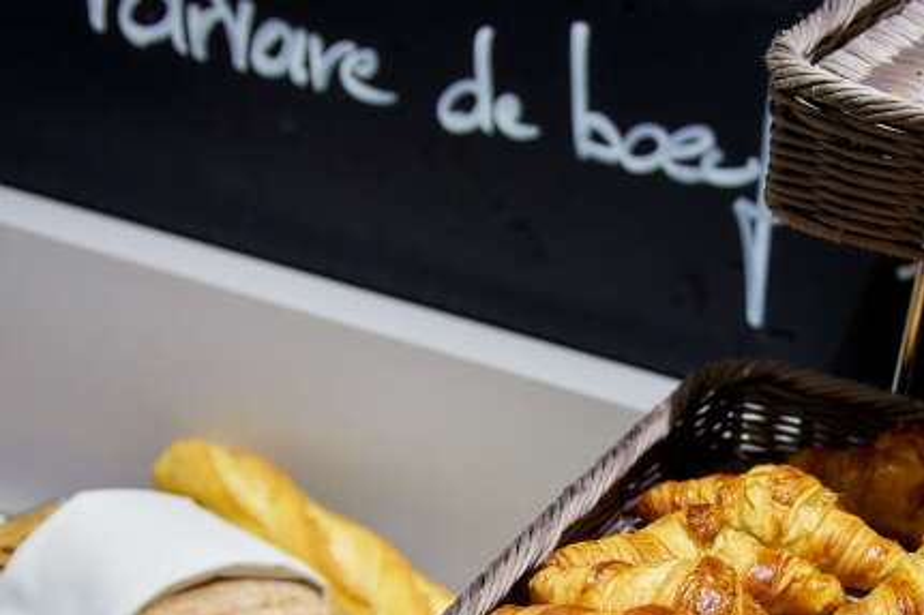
Euclidean distance the golden croissant at x=727, y=545 to the crusty baguette at x=309, y=538:
43 centimeters
length (the golden croissant at x=727, y=545):
12 centimeters
the crusty baguette at x=309, y=538 distance from viewpoint:
150 centimeters
the golden croissant at x=727, y=545 distance to camera:
113 centimeters
